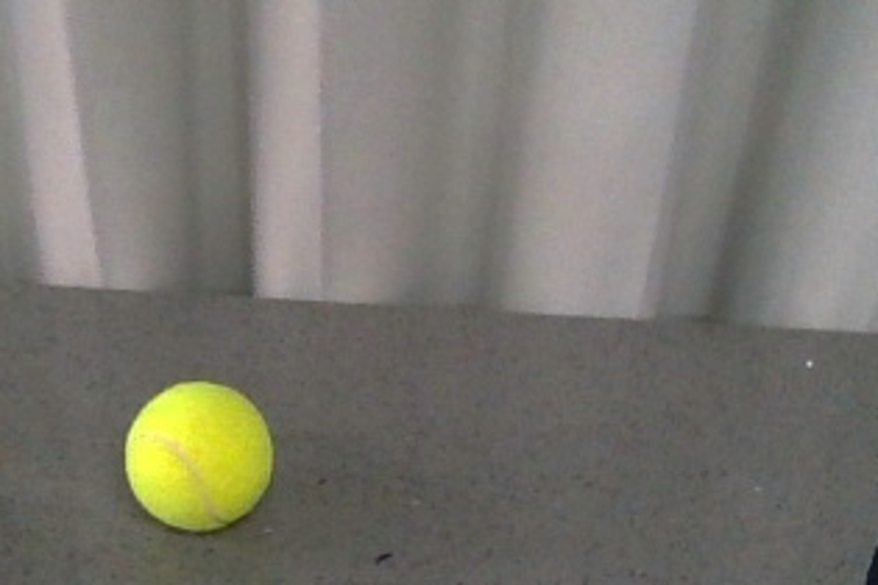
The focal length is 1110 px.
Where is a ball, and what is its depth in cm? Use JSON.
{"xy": [199, 438], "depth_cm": 49.6}
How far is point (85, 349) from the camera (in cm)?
65.9
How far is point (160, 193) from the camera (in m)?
0.702
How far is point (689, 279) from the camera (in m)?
0.719
